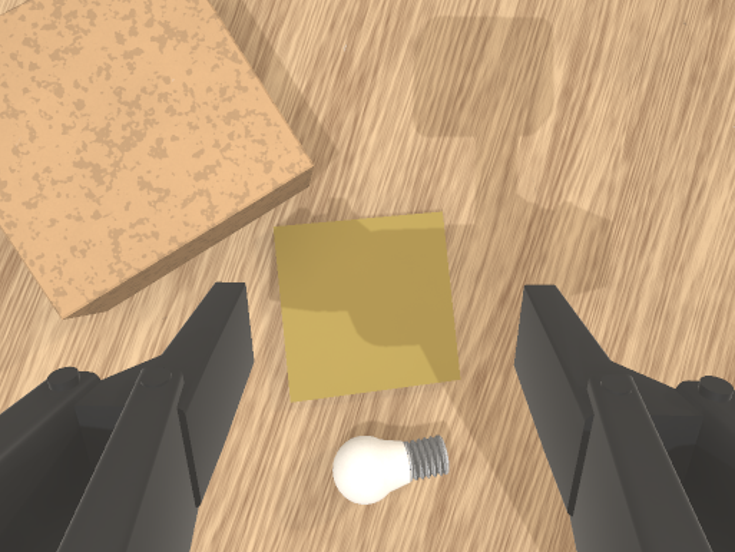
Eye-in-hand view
The distance separating the point at (580, 200) and the tile at pixel (366, 304) is roughly 117 mm.
From the viewpoint of this photo, the bulb at pixel (386, 465) is 229 mm away.
Between the box at pixel (111, 126) and the tile at pixel (366, 304), the one that lies farther from the camera is the tile.
The point at (580, 200) has a depth from the camera of 268 mm.
The point at (532, 458) appears at a camera distance of 264 mm.
